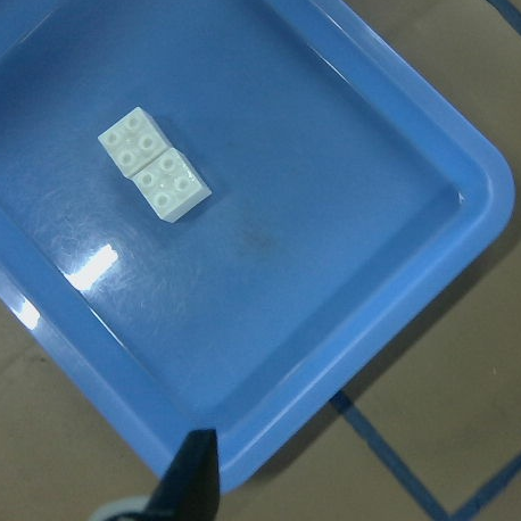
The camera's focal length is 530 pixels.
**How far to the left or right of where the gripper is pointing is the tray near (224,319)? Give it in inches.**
Probably 3.2 inches left.

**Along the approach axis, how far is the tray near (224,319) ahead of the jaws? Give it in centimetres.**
16.8 centimetres or so.

